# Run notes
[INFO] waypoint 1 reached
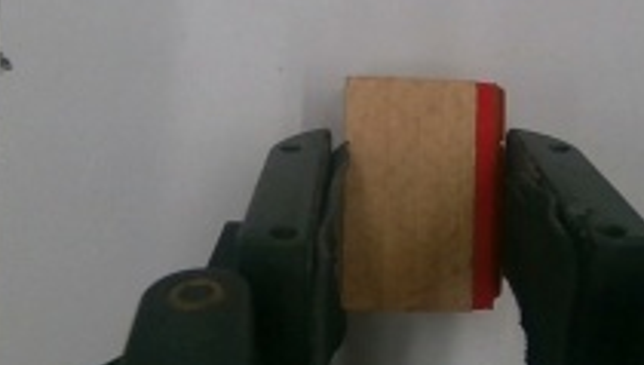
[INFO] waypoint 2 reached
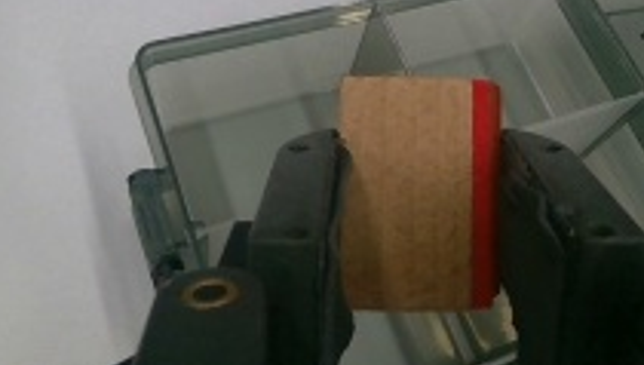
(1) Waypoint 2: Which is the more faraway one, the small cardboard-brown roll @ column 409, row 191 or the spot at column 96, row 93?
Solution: spot at column 96, row 93
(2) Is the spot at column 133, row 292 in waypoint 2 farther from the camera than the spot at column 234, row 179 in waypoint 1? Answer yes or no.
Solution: yes
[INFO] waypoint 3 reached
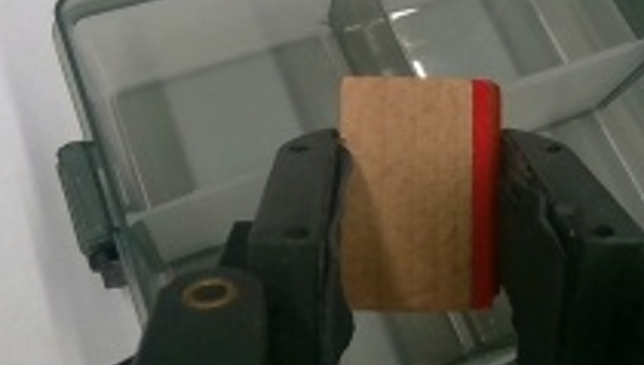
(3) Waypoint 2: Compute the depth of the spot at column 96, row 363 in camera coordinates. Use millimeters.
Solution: 173
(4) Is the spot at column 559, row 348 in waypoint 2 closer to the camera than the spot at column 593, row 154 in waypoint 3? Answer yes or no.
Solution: yes
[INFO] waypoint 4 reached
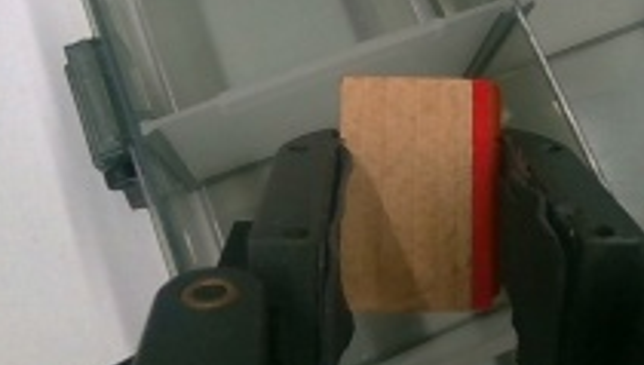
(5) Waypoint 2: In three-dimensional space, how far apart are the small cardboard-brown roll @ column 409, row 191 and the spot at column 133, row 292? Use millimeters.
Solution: 115
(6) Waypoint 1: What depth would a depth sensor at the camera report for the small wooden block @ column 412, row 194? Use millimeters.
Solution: 87
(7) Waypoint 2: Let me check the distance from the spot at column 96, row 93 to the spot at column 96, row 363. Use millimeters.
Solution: 77
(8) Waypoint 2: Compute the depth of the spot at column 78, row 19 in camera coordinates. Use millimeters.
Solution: 209
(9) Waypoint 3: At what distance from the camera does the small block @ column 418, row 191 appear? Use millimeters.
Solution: 91
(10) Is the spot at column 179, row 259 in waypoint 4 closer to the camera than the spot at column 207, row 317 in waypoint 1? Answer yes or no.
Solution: no
